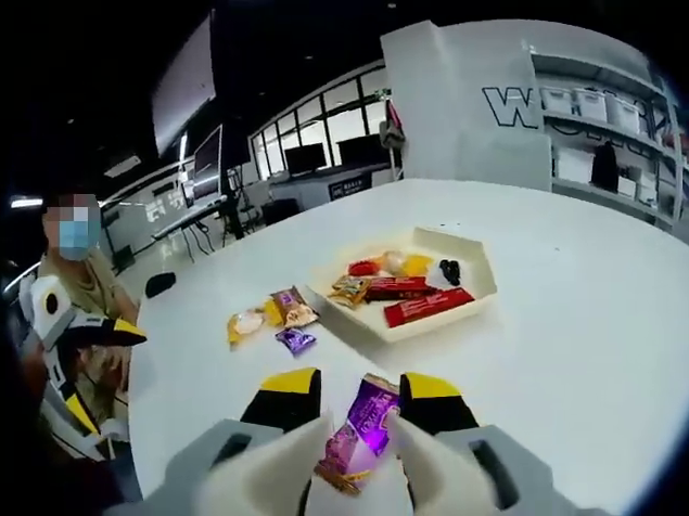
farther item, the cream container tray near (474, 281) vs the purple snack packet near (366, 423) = The cream container tray.
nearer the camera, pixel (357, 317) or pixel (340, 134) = Pixel (357, 317).
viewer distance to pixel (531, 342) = 0.14 m.
